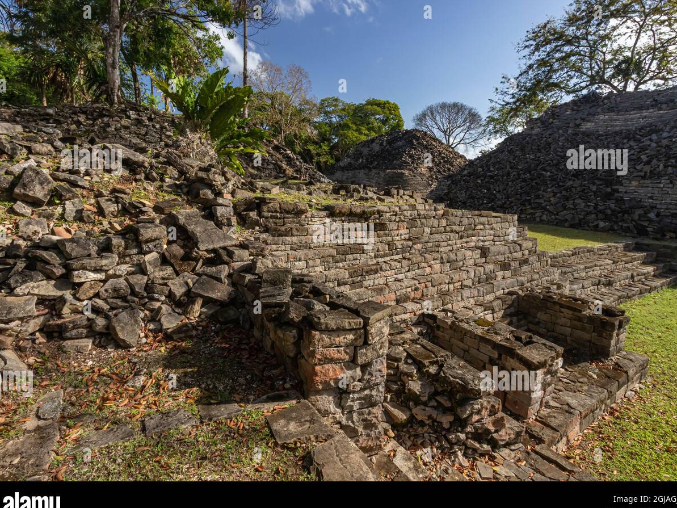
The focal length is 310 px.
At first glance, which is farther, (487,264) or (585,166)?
(585,166)

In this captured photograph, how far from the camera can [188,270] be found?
4.43 m

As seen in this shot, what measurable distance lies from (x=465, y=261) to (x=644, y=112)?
2058 cm

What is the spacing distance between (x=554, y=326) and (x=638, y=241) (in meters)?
10.5

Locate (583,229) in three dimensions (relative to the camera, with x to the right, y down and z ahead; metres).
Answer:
(12.40, -1.23, 15.62)

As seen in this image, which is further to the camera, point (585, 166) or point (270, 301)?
point (585, 166)

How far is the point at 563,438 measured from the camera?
12.7ft

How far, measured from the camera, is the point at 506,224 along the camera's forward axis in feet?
32.2

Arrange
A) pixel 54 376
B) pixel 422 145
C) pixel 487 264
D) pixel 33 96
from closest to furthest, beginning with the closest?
pixel 54 376, pixel 487 264, pixel 33 96, pixel 422 145

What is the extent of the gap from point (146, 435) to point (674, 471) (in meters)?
5.36

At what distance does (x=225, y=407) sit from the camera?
8.79 feet

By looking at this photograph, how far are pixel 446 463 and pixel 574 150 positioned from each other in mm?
21794

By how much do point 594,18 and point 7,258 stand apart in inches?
1423

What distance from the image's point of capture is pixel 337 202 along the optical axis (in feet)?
26.9

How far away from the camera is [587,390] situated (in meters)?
4.54

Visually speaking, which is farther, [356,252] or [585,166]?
[585,166]

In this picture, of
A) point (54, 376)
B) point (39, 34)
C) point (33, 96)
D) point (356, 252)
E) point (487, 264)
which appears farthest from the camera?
point (33, 96)

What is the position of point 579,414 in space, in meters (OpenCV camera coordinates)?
(3.24, 2.15, 4.09)

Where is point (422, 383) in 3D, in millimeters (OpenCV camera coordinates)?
(1022, 1571, 3730)

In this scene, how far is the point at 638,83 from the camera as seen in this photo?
24.3 metres

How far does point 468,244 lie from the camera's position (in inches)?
339

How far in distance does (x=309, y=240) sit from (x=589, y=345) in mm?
5605

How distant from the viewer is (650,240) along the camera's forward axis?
43.3 ft
